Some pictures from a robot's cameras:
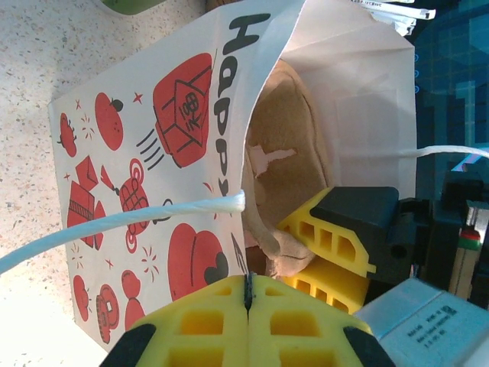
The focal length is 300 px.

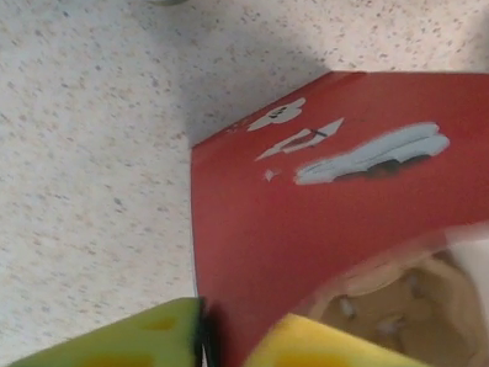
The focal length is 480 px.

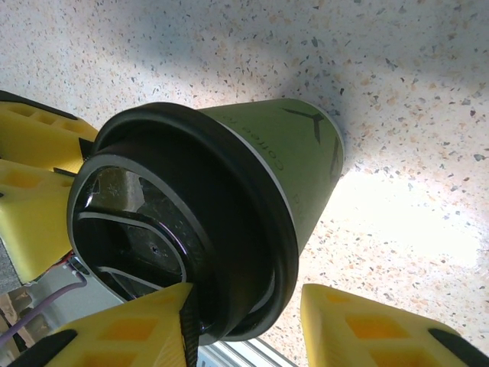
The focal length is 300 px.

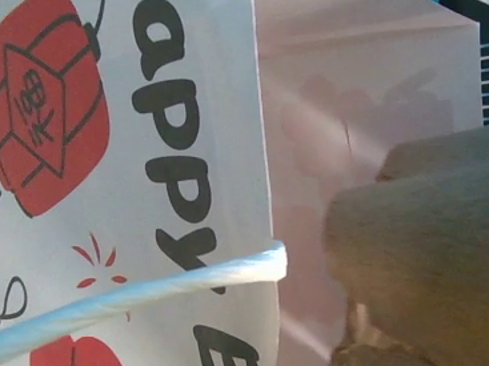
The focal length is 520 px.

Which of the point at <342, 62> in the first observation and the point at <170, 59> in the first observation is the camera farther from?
the point at <342, 62> in the first observation
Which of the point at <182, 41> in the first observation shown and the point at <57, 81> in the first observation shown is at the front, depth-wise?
the point at <182, 41> in the first observation shown
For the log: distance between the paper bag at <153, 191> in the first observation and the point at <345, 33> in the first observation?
134 millimetres
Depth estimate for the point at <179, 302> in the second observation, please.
86 millimetres
